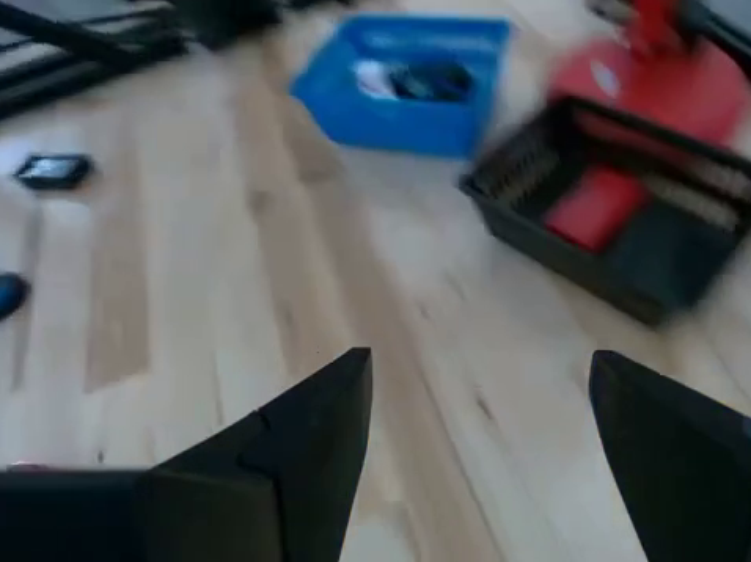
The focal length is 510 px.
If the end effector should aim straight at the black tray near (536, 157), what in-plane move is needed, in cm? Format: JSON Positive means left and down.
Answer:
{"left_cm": -6.0, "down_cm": -1.3}
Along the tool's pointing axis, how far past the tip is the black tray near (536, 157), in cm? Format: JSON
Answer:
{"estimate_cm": 26.7}
